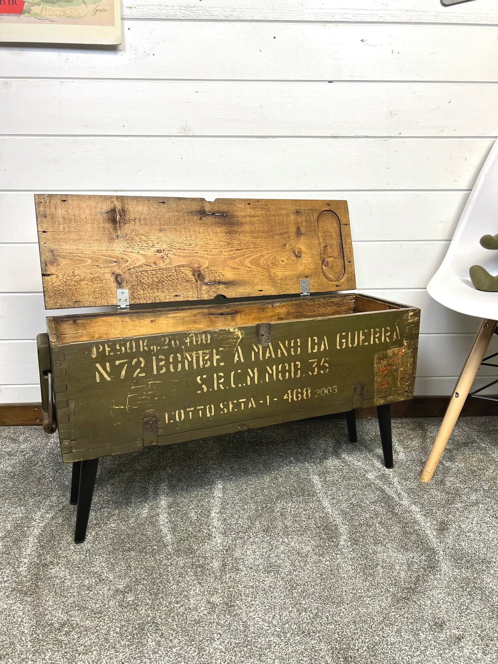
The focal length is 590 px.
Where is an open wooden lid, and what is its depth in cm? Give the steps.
Position in the image: (189, 247)
Endpoints: (40, 249), (351, 247)
Span in pixels = √((351 − 40)² + (249 − 247)²) = 311 px
Real span ≈ 77.6 cm
Distance = focal length × real span / span in pixels = 590 × 77.6 / 311 = 147.2 cm
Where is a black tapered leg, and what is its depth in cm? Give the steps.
Position in the image: (85, 497)
Endpoints: (78, 543), (90, 459)
Span in pixels = √((90 − 78)² + (543 − 459)²) = 85 px
Real span ≈ 17.3 cm
Distance = focal length × real span / span in pixels = 590 × 17.3 / 85 = 120.1 cm
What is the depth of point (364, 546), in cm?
120.4
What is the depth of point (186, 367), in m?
1.214
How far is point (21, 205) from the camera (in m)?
1.536
